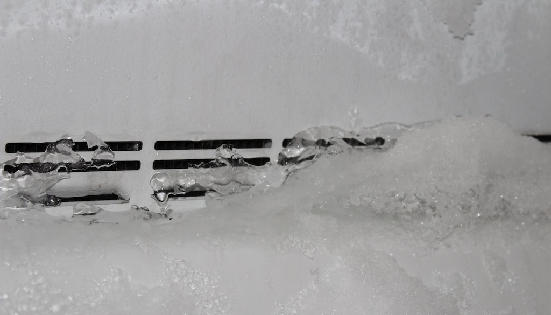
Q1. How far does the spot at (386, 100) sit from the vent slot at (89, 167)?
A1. 4.6 inches

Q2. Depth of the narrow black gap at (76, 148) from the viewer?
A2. 11.5 inches.

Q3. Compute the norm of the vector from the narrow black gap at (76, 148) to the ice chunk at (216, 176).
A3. Around 2.1 inches, point to point.

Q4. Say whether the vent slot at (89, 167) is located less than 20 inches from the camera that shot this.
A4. Yes

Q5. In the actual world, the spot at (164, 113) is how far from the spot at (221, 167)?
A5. It's about 1.2 inches.

